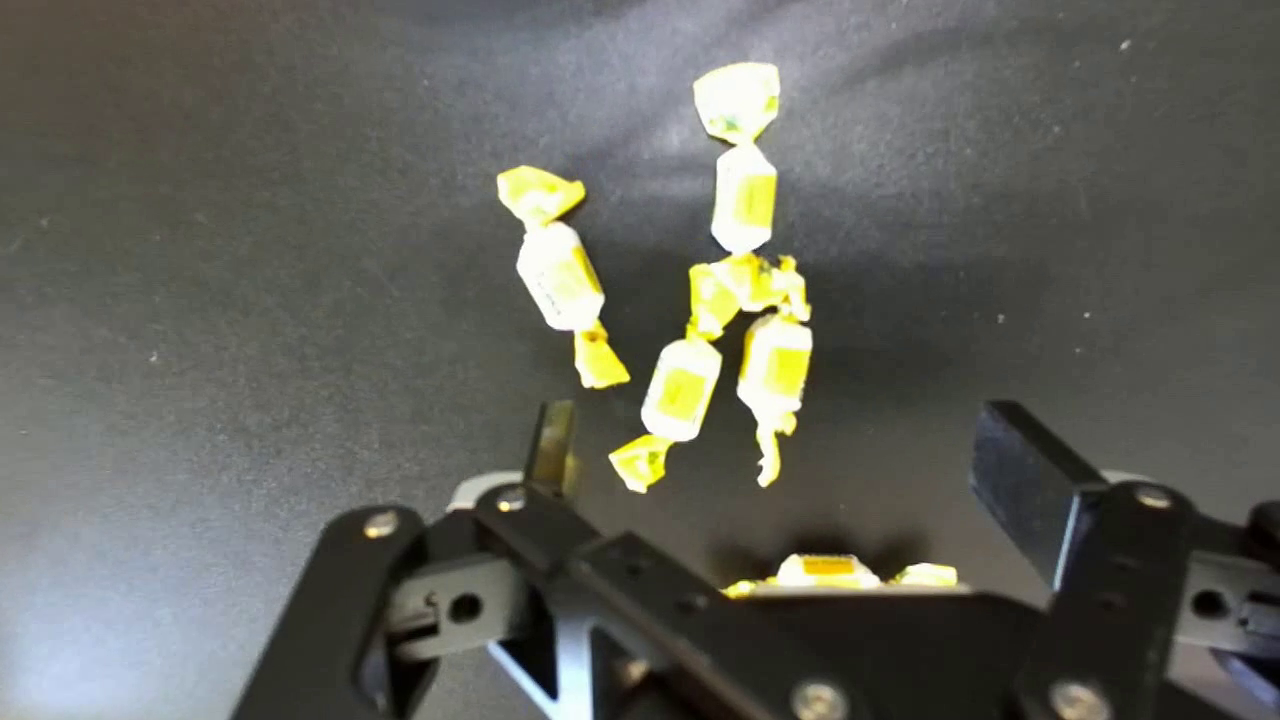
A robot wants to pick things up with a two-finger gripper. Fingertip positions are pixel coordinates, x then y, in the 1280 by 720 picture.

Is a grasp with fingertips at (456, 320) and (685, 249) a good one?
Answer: Yes

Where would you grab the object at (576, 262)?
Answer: [[492, 292], [641, 260]]

